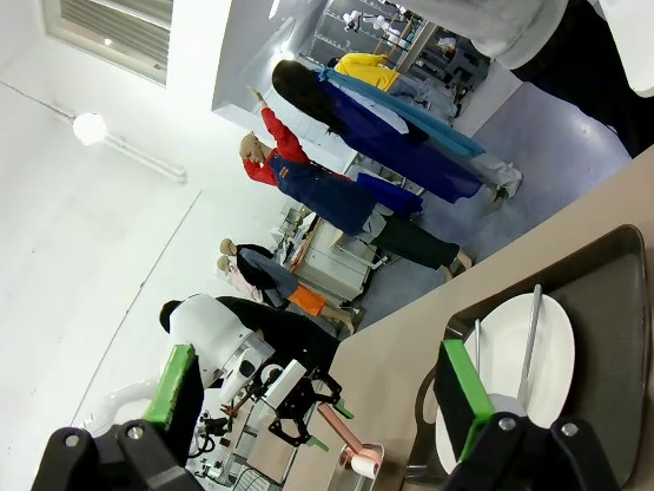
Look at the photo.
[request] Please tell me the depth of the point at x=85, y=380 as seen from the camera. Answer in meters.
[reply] 3.94
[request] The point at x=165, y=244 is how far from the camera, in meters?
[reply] 4.97
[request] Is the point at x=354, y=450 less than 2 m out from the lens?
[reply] yes
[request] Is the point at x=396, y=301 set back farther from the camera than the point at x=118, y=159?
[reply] no
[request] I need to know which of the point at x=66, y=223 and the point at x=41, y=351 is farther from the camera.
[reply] point at x=66, y=223
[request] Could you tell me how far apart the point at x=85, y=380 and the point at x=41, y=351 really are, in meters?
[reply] 0.58
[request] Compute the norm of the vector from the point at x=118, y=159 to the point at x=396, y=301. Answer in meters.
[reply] 3.86
